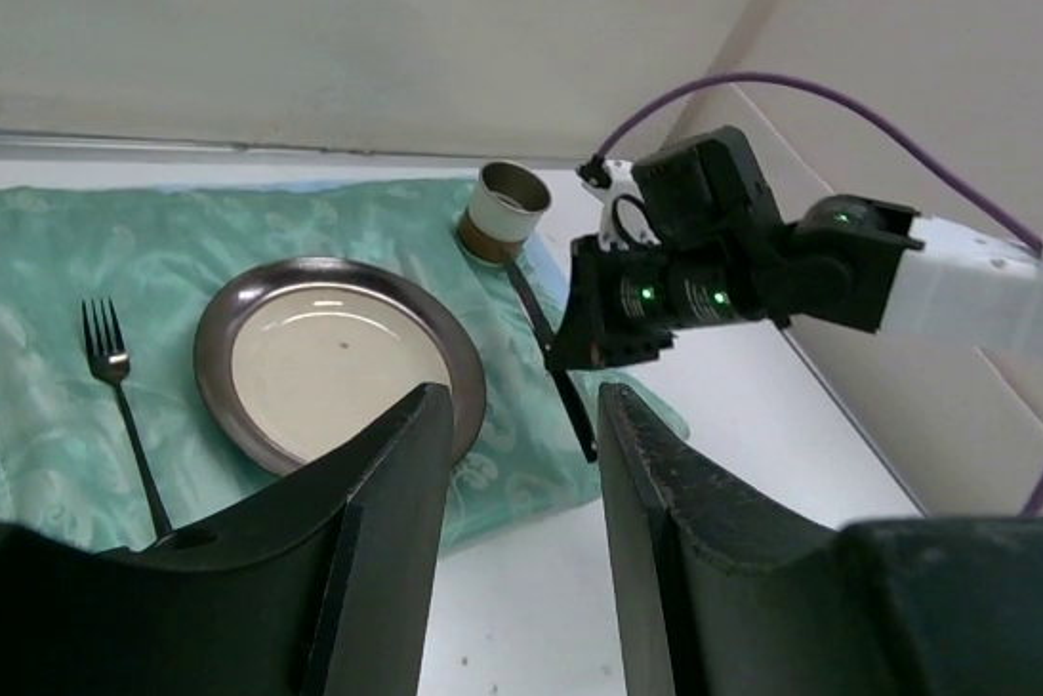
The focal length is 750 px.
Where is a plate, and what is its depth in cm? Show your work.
Position in the image: (311, 346)
Edges: (197, 373), (475, 351)
Size in the image = sqrt((475 - 197)^2 + (373 - 351)^2) = 279 px
Real size: about 21.5 cm
Depth = focal length * real size / size in the image = 750 * 21.5 / 279 = 57.8 cm
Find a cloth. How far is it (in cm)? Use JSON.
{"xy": [29, 435], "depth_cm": 44.6}
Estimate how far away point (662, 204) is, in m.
0.460
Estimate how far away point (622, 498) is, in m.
0.101
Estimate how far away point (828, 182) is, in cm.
92.6
